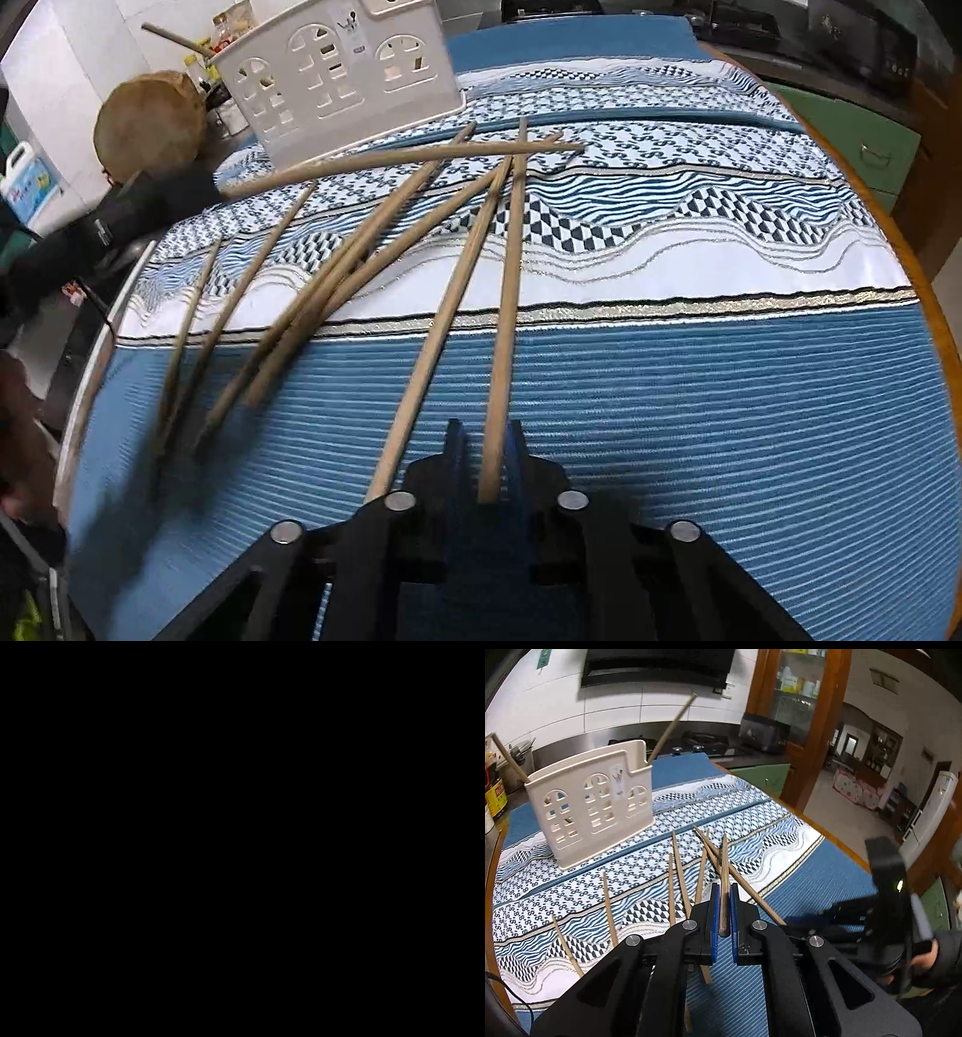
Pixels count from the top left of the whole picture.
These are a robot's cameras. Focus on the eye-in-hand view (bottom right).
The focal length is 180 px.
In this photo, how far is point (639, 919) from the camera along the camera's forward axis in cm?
18.6

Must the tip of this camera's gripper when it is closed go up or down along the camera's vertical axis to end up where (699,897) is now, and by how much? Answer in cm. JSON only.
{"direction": "down", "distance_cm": 3.5}

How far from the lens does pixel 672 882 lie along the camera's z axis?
230mm

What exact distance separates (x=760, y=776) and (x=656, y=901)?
92.5cm

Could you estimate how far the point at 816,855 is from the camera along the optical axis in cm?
33.0

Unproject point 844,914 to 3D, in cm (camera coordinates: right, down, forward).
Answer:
(14.1, 8.6, 17.2)

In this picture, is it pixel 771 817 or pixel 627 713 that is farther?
pixel 627 713

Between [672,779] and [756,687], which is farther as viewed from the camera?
[756,687]

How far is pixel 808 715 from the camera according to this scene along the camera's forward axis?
3.118ft

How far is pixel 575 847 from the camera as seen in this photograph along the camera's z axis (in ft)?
0.654

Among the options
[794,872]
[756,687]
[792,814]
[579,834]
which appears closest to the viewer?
[579,834]

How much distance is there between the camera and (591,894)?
0.189 metres

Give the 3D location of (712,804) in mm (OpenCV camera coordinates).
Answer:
(-27, -80, 388)

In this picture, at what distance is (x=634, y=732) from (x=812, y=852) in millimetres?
1033

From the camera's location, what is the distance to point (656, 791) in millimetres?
405

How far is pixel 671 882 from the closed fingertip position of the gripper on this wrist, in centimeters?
12.2

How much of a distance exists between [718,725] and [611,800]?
1.207 metres

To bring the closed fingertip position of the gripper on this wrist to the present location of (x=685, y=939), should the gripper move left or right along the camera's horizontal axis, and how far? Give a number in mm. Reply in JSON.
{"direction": "left", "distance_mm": 17}

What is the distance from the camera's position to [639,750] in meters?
0.252

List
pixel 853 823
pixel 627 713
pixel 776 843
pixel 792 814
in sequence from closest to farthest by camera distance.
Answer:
pixel 776 843, pixel 792 814, pixel 627 713, pixel 853 823

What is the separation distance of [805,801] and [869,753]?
4.325 metres

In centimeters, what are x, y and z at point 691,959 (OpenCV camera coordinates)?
(-1.4, 4.9, 6.4)

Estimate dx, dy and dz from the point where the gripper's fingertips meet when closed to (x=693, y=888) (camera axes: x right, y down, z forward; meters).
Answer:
(-0.042, 0.026, 0.105)

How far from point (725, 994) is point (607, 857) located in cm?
24.0

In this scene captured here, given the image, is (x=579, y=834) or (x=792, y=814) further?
(x=792, y=814)

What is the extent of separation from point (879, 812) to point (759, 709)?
3791 mm

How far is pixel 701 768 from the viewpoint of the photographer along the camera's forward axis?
0.534 m
